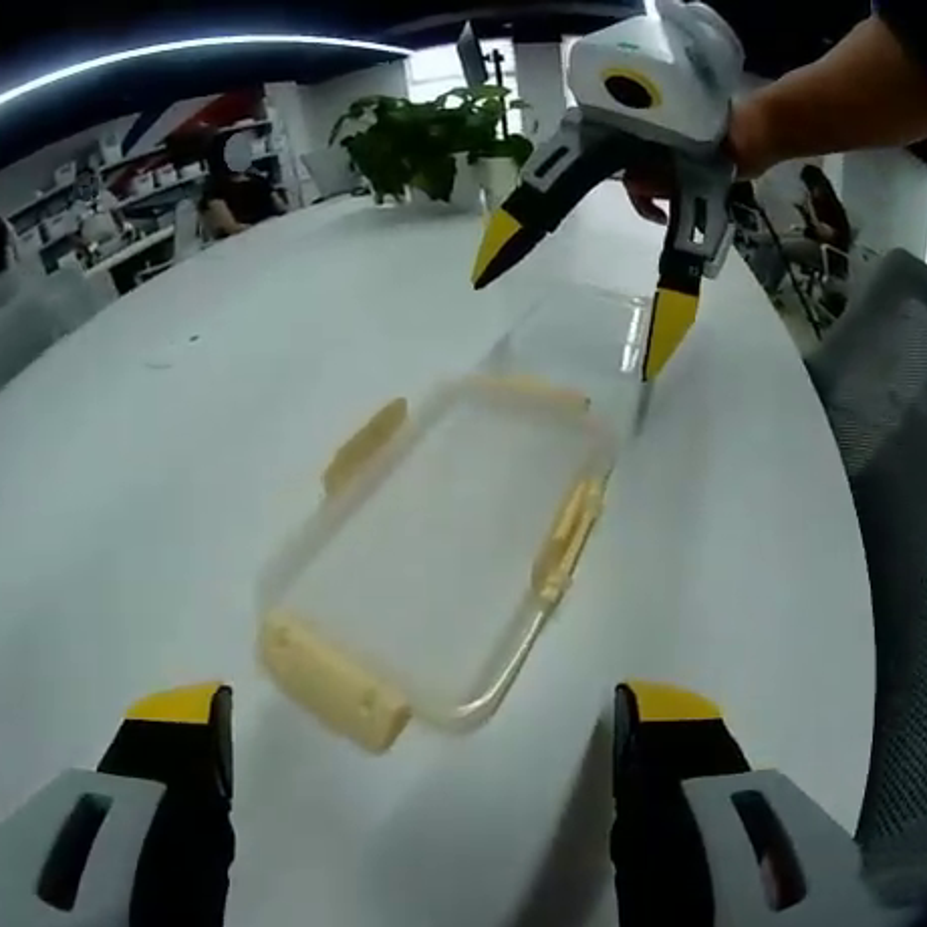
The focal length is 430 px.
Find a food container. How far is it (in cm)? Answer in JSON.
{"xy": [406, 603], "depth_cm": 16.5}
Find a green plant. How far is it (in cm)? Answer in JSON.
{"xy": [402, 142], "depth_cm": 55.3}
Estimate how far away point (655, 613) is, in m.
0.151
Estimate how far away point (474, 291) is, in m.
0.381
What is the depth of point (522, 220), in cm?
20.0
